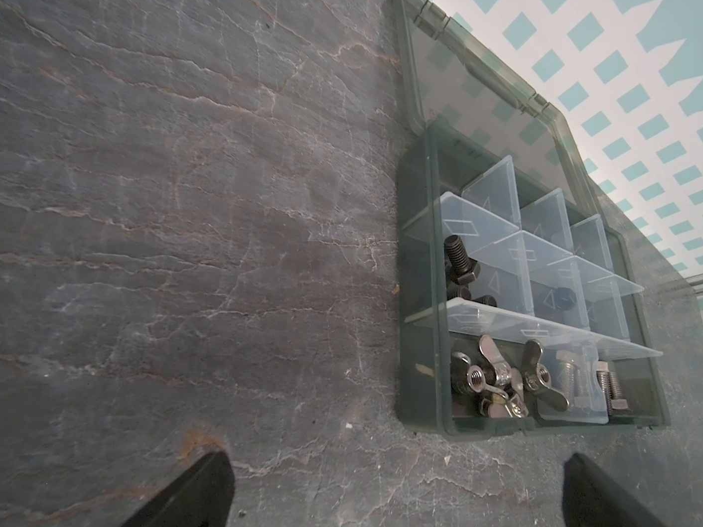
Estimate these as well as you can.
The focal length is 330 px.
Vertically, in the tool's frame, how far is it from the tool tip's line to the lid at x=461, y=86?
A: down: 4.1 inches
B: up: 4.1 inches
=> B
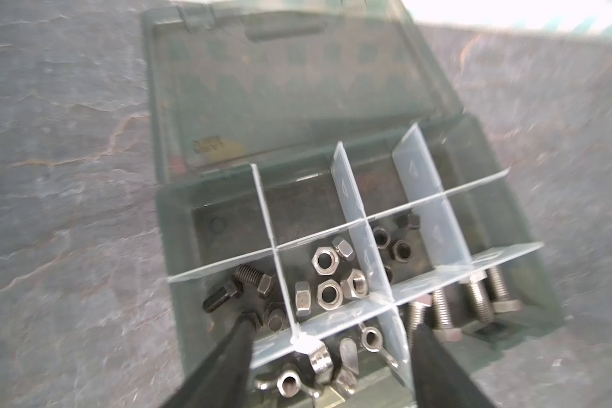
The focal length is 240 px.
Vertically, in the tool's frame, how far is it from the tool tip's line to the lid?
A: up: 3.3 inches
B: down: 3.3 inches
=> A
